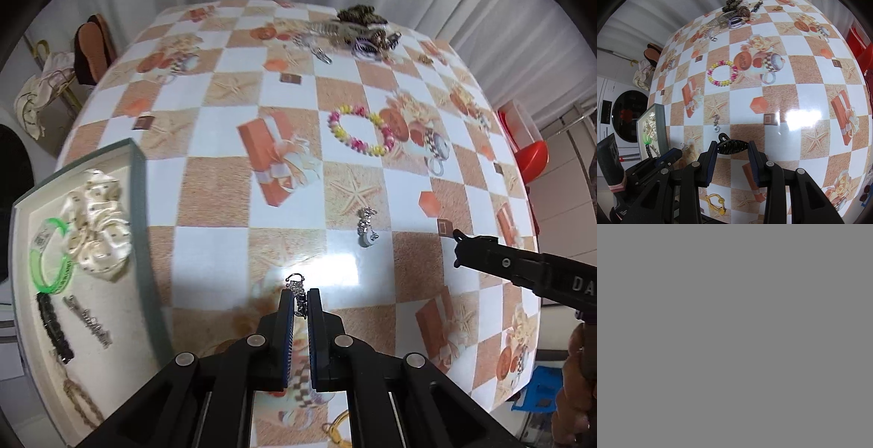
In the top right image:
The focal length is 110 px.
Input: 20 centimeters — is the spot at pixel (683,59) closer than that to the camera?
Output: no
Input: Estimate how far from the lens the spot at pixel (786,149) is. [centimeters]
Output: 15.6
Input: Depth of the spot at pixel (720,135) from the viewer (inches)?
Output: 5.4
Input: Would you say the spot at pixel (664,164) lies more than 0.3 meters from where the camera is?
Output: no
